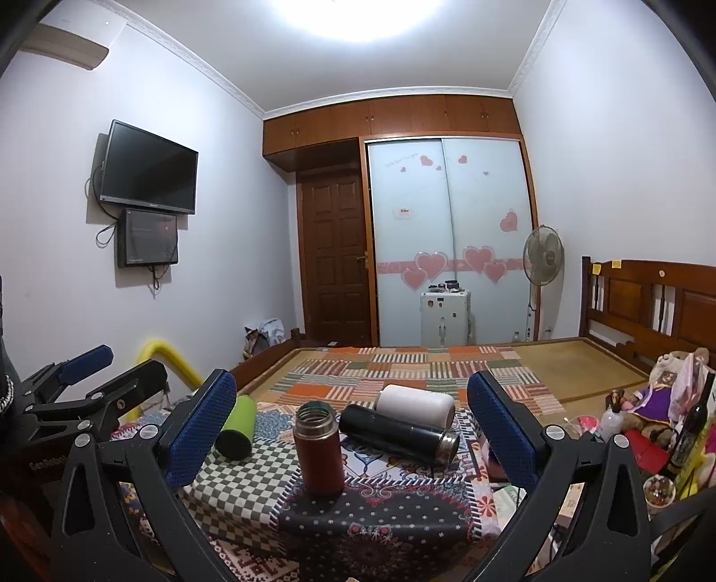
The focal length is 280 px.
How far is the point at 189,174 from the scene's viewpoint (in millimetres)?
1410

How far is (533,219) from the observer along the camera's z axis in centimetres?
200.1

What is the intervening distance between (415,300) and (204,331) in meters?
1.70

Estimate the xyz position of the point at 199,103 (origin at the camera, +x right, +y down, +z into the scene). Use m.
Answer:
(-1.110, -1.433, 1.447)

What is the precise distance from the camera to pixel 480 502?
0.851ft

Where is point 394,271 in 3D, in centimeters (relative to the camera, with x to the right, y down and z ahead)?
(39.0, -22.5, 238.0)

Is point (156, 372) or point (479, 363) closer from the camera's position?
point (156, 372)

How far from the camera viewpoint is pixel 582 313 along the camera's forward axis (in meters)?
1.31

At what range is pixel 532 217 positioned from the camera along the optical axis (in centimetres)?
200.4

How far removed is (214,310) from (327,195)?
188.0 centimetres

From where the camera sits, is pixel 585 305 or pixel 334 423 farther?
pixel 585 305

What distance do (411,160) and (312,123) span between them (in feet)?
3.43

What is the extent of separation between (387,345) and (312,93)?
2.50 metres

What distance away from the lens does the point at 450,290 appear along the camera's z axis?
6.518 ft

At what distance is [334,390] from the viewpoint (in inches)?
43.24

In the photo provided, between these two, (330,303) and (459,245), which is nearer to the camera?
(459,245)

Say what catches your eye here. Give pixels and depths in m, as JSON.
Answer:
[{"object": "red flask", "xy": [319, 450], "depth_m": 0.304}]

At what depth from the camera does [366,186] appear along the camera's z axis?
2299 millimetres
